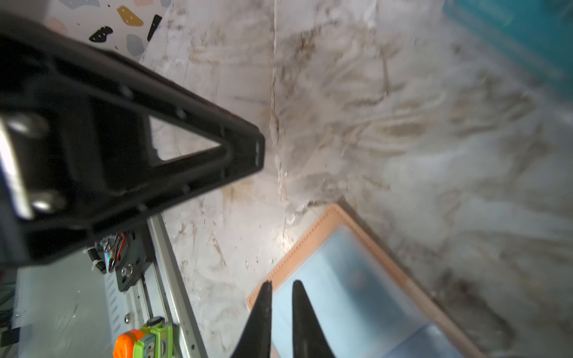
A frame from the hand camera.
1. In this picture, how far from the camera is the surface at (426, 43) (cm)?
About 13.4cm
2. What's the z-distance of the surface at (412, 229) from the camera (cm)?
About 12.0cm
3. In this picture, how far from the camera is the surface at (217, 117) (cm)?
About 6.9cm
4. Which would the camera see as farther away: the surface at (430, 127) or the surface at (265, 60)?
The surface at (265, 60)
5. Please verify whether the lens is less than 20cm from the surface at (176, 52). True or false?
False
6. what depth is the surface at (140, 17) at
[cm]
About 40.3cm
